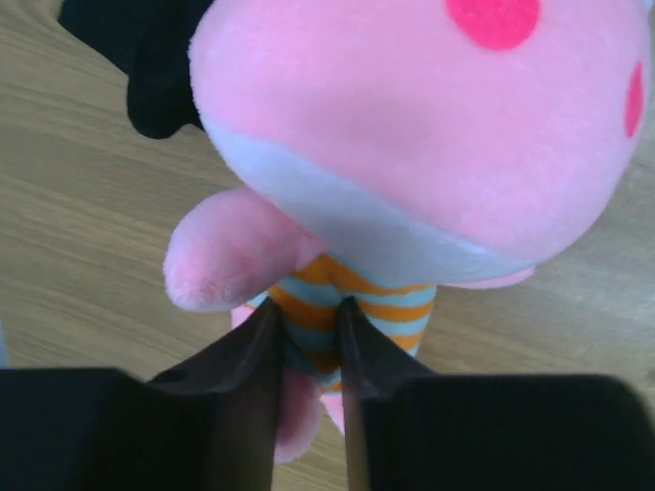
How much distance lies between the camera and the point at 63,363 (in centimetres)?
27.4

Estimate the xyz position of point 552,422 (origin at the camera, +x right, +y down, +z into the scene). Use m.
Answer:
(0.017, 0.013, 0.031)

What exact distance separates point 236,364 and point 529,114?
0.238ft

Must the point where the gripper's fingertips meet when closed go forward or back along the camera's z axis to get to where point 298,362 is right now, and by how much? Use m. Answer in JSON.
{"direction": "back", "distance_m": 0.022}

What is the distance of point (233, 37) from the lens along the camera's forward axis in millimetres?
73

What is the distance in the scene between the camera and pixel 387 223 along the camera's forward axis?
81 millimetres

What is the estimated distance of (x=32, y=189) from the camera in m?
0.221

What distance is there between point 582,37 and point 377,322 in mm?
87

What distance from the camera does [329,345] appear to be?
4.96 inches

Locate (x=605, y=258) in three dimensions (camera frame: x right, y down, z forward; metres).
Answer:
(0.108, 0.003, 0.155)

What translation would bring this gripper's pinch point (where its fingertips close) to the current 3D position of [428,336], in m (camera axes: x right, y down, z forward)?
(0.053, 0.022, 0.040)

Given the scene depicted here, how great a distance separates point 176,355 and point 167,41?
6.86 inches

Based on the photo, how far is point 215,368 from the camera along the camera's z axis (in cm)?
7.9

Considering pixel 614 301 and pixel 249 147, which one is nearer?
pixel 249 147

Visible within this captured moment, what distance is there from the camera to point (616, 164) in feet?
0.258

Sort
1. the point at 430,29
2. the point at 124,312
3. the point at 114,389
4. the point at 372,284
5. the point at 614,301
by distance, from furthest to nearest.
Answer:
the point at 124,312
the point at 614,301
the point at 372,284
the point at 430,29
the point at 114,389

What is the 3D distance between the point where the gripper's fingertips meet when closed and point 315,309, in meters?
0.032

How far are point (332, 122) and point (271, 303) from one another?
0.230 feet

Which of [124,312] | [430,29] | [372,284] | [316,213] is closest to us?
[430,29]

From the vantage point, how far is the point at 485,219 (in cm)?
7.6

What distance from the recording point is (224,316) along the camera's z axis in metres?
0.217

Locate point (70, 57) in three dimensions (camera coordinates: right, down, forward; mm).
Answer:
(-120, -89, 183)

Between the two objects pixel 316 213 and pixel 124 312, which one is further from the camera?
pixel 124 312

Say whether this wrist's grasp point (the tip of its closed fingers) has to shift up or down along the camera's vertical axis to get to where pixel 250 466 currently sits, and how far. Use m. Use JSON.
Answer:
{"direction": "down", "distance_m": 0.025}

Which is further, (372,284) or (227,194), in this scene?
(372,284)

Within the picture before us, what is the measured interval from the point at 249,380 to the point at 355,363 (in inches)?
0.85
